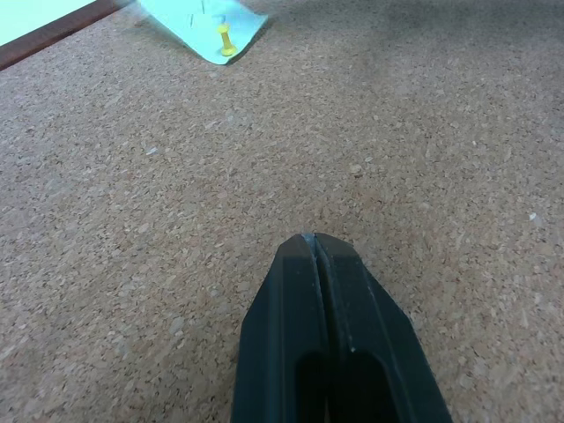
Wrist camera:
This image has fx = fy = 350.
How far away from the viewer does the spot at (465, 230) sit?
Its depth is about 10.6 centimeters.
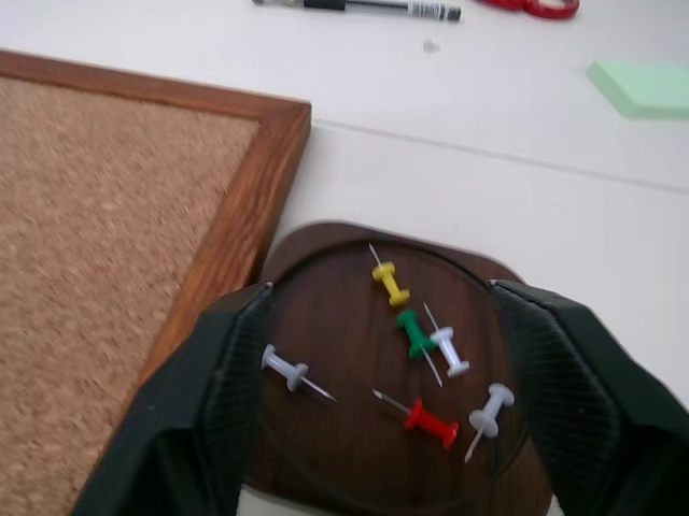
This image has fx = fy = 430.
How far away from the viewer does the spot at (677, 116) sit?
Its depth is about 25.9 centimeters.
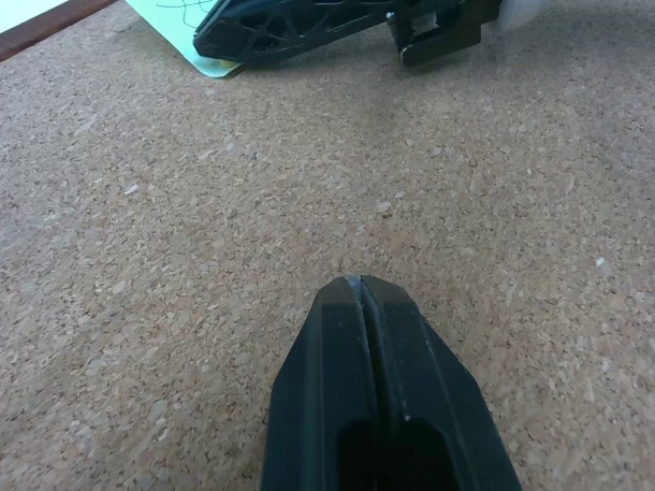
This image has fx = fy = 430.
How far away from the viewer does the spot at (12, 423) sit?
Its depth is about 8.6 centimeters.
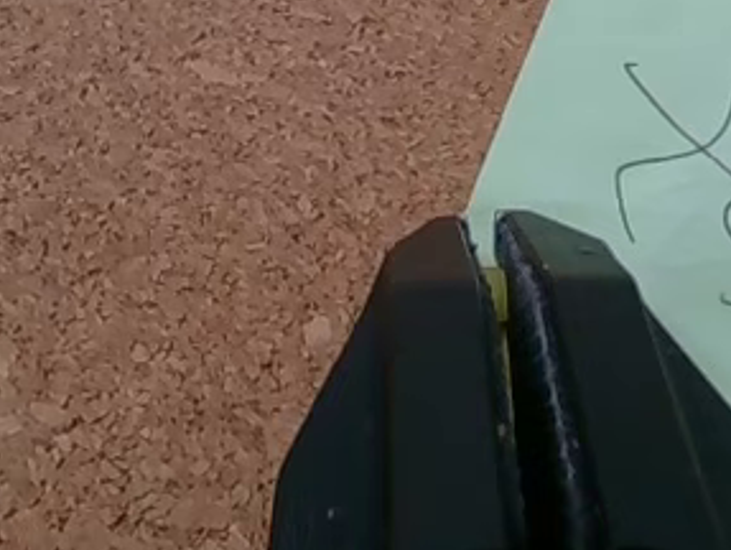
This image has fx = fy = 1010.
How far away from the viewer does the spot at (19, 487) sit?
Its depth is about 10.1 centimeters.
